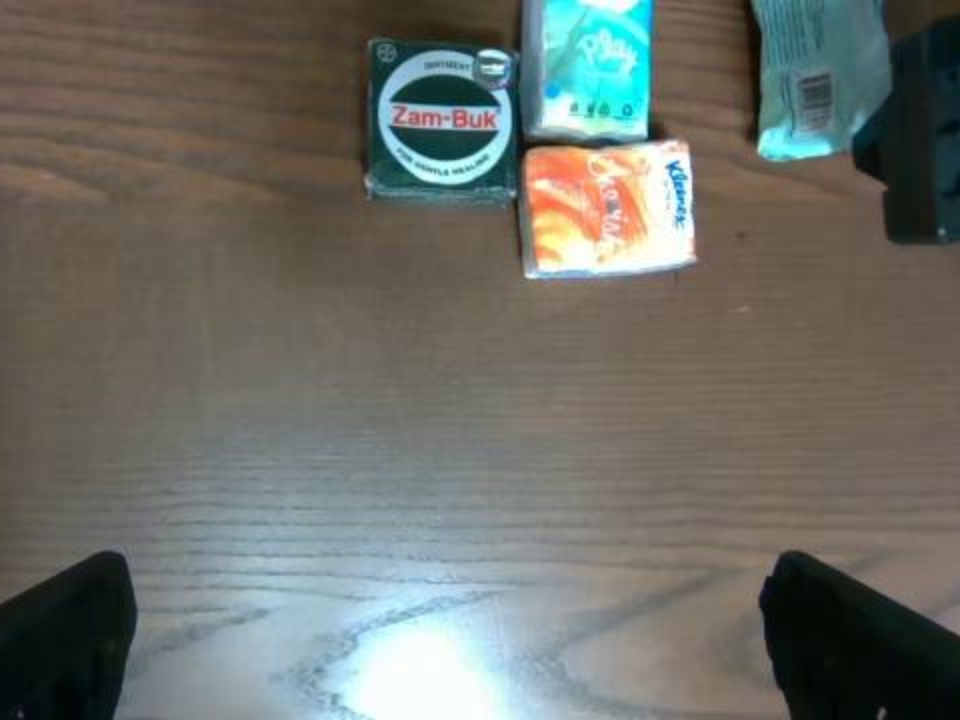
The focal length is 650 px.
Would a 14 centimetres advance of the TCP along its approach vector fall short of the teal tissue pack at x=589, y=37?
yes
How much higher or lower than the tool line is the green Zam-Buk tin at x=443, y=87, as seen by the wrist camera? Roughly is fine. Reply in plain English.
Approximately 6 centimetres up.
Which way and how far, horizontally and vertically, to line the fingers up with the teal tissue pack at x=589, y=37? Roughly is fine. Reply in plain English.
Move the gripper 6 centimetres to the right and 8 centimetres up.
